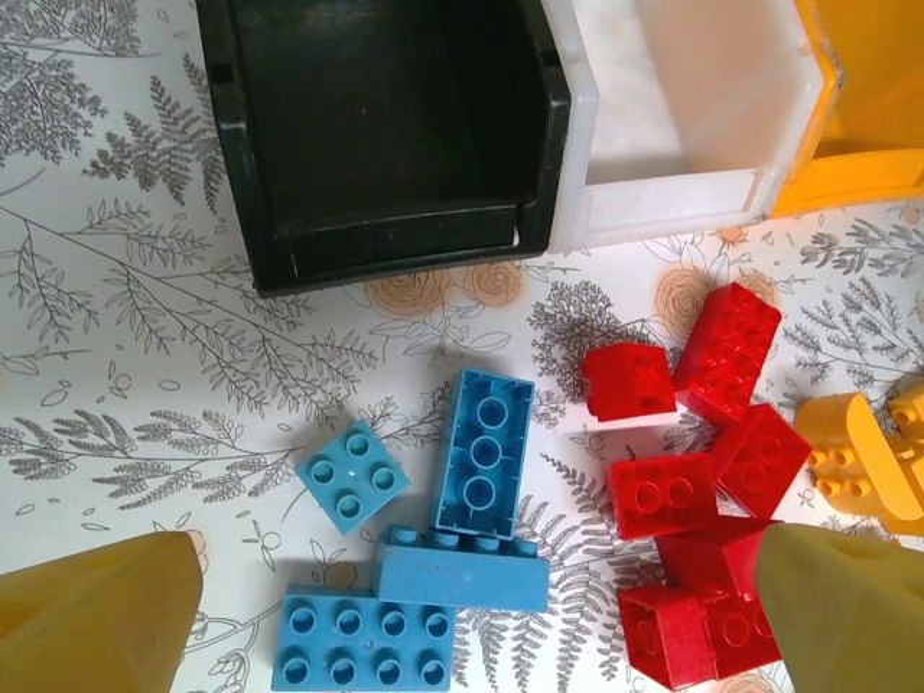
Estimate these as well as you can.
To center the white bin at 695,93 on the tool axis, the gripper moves 0.118 m to the right and 0.064 m up.
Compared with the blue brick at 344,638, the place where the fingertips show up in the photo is higher.
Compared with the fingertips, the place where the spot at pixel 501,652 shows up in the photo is lower.
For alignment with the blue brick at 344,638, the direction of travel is left.
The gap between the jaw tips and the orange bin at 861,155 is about 0.294 m.
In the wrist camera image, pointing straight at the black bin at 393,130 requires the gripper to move up.
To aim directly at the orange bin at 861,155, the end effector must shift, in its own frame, up.
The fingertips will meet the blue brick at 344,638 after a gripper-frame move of 0.046 m to the left, 0.109 m down and 0.065 m forward.
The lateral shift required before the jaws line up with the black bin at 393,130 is 0.037 m to the left.
